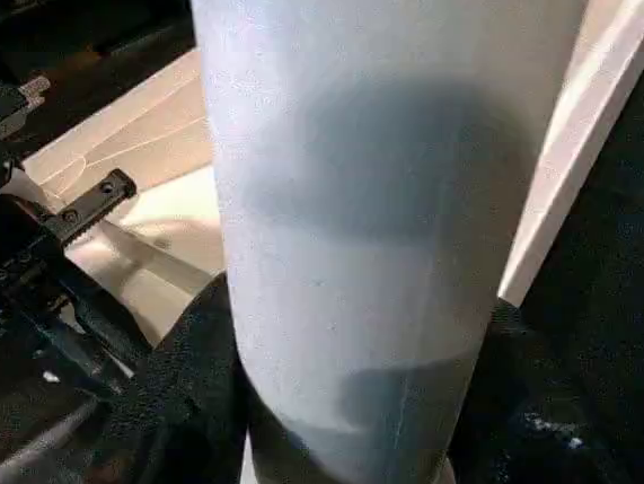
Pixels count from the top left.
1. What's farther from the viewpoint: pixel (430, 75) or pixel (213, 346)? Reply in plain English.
Pixel (213, 346) sits farther back.
